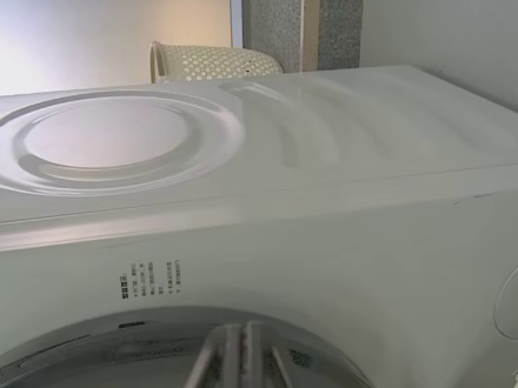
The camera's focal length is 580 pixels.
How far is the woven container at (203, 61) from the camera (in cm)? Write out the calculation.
Physical size ≈ 24.9 cm
Opposite edges: (150, 61), (277, 61)
Size in pixels = 277 - 150 = 127 px
Depth = focal length * physical size / size in pixels = 580 * 24.9 / 127 = 113.7 cm
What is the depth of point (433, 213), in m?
0.472
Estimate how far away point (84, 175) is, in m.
0.503
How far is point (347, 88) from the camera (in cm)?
75.1
